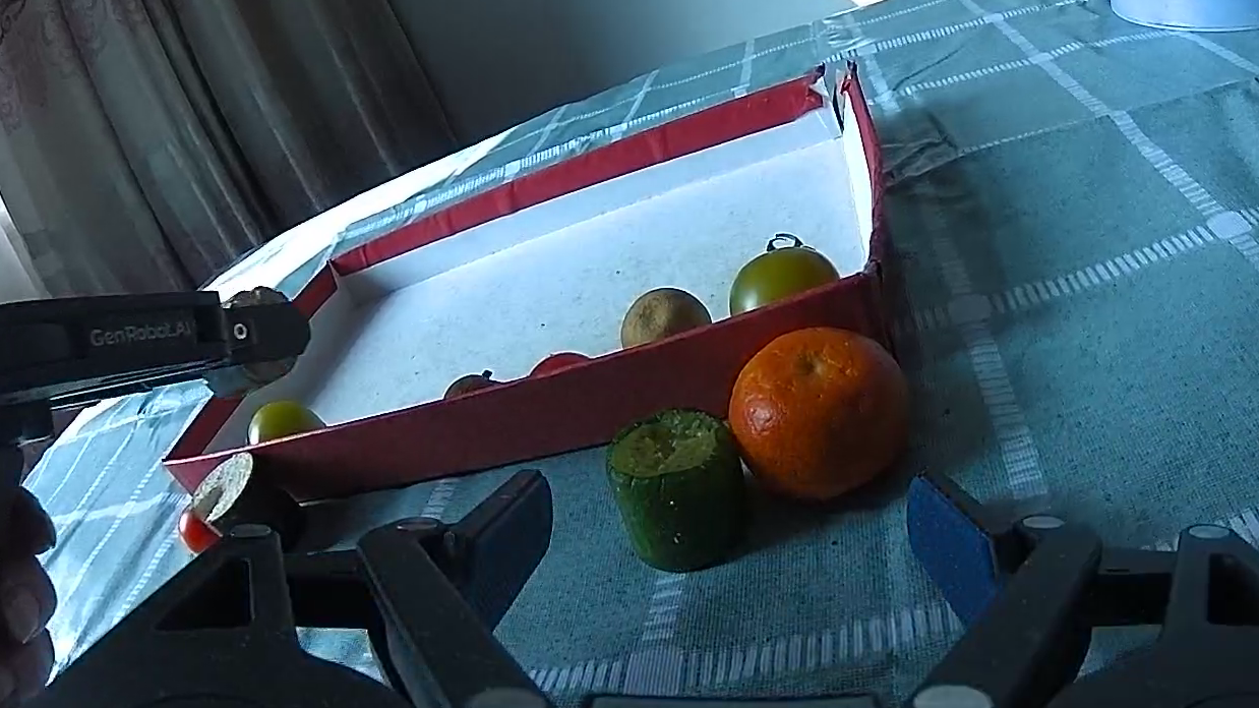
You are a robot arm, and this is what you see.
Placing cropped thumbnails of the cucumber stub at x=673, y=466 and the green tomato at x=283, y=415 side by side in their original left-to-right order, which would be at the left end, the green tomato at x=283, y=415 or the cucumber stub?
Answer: The green tomato
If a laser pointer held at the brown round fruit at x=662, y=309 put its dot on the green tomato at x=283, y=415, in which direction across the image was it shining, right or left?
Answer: Left
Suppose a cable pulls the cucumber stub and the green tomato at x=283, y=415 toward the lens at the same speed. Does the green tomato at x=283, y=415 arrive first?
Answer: No
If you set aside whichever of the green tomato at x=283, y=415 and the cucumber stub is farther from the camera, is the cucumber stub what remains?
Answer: Yes
